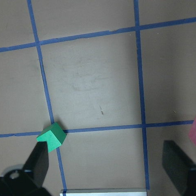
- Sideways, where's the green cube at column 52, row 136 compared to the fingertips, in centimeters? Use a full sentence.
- Laterally, the green cube at column 52, row 136 lies away from the gripper tips by 11.3 cm to the left.
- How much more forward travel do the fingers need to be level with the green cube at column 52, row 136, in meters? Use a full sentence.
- Moving straight along its axis, the tool tip reaches the level of the green cube at column 52, row 136 after 0.289 m.
